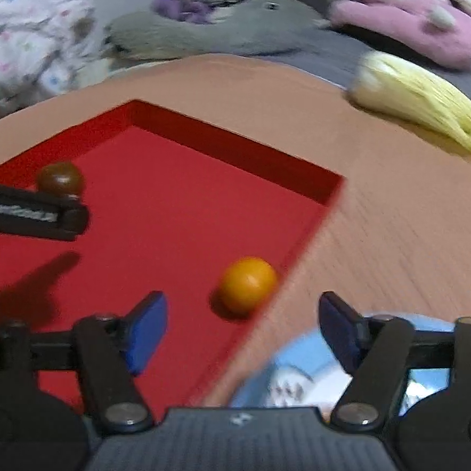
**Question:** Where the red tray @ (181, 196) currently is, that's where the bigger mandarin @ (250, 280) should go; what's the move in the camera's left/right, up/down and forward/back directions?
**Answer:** left: 5.6 cm, then up: 5.2 cm, then forward: 10.0 cm

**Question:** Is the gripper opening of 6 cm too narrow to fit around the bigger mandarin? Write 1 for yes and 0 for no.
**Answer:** 0

